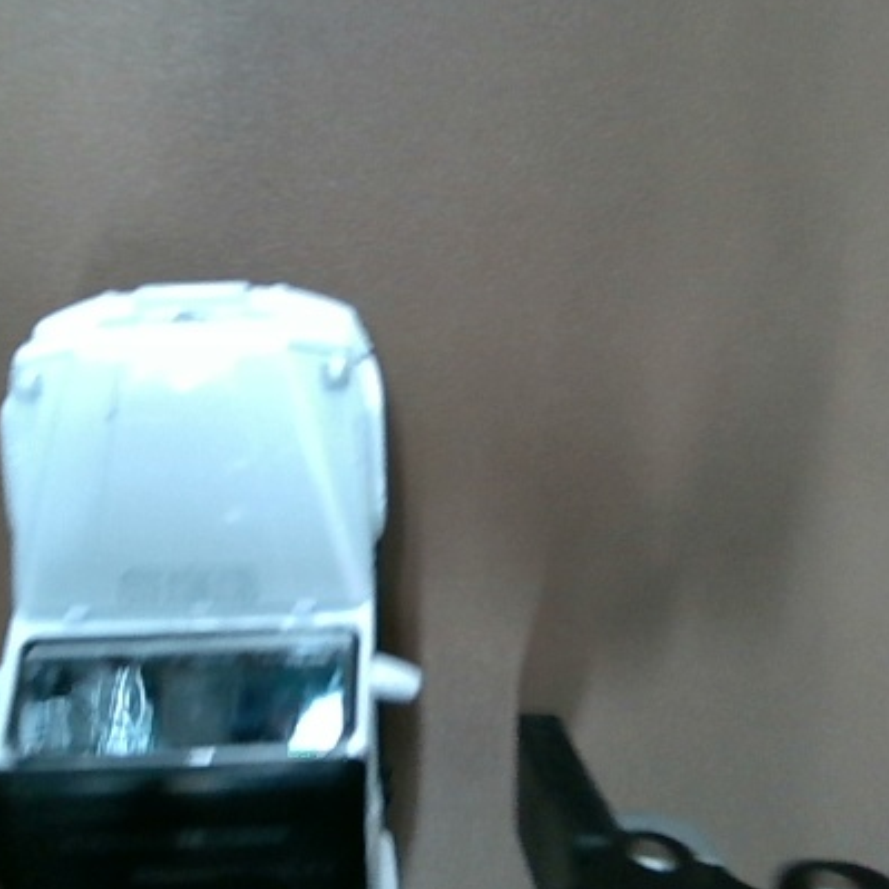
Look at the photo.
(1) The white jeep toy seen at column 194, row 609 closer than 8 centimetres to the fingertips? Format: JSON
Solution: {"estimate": true}
